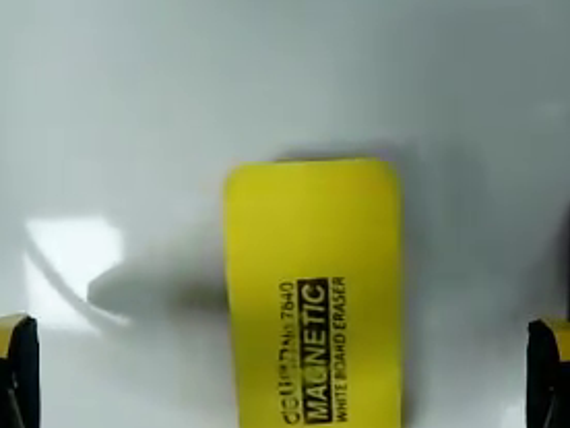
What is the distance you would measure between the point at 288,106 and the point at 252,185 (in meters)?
0.04

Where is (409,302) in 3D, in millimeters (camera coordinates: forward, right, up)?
(146, 43, -32)

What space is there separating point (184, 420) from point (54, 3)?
16.5 cm

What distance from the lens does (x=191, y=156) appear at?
0.14 metres

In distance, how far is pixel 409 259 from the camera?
146 millimetres

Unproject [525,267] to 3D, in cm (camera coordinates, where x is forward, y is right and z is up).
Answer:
(14.8, 9.1, -2.4)

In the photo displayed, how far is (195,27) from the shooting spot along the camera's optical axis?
14.1cm

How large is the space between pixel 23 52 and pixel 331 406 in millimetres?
164

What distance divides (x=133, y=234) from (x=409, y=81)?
0.11 metres

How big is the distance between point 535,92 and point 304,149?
0.10 m

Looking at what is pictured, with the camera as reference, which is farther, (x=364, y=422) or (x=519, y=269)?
(x=519, y=269)

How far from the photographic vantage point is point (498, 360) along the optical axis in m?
0.15

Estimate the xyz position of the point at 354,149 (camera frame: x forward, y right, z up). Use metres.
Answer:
(0.144, 0.023, 0.021)

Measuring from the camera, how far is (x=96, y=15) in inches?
5.47

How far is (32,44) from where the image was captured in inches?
5.44

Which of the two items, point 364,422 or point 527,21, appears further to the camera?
point 527,21

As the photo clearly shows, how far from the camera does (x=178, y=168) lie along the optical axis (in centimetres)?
14.2

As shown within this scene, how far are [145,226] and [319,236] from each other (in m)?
0.06

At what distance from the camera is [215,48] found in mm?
141

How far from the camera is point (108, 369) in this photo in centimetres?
14.3

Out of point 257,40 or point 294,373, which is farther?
point 257,40
